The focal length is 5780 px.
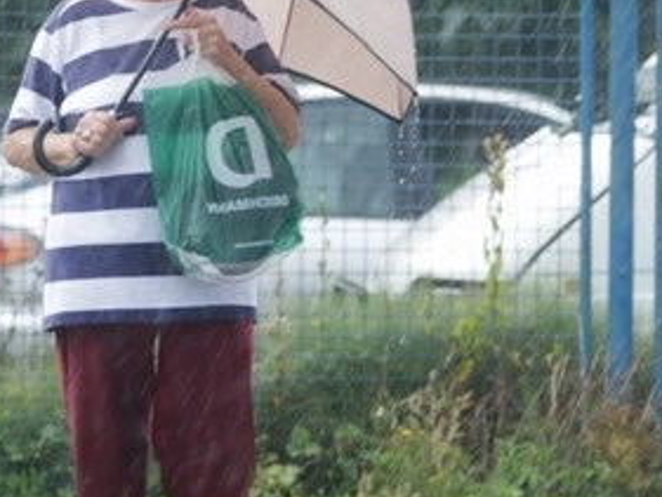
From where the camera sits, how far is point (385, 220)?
17.9 m

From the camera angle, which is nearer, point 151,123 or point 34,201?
point 151,123

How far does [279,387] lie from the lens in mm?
17614

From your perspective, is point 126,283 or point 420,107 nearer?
point 126,283

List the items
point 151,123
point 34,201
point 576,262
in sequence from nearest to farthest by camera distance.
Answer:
point 151,123 < point 576,262 < point 34,201

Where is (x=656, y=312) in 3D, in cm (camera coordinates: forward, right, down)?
(1733, 97, 19)

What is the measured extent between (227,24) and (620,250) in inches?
167

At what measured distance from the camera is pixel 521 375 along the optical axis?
17.5 meters

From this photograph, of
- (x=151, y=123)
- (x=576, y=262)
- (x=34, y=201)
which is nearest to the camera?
(x=151, y=123)

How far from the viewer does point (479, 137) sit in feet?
58.6

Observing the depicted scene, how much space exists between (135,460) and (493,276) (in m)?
4.35

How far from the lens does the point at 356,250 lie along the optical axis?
58.4ft

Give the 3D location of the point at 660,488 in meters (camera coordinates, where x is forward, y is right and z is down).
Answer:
(17.10, 0.97, 0.71)

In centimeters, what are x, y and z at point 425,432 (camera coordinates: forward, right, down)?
(1731, 28, 55)

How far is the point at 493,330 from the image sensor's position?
1755 centimetres

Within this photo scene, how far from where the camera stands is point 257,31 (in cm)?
1340

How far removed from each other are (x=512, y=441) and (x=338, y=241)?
105 centimetres

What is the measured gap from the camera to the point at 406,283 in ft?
58.4

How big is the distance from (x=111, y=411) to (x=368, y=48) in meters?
1.01

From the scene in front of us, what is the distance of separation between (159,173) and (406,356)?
473cm

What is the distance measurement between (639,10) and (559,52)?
19.7 inches

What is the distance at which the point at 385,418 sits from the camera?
57.3 feet

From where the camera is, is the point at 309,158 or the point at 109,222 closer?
the point at 109,222
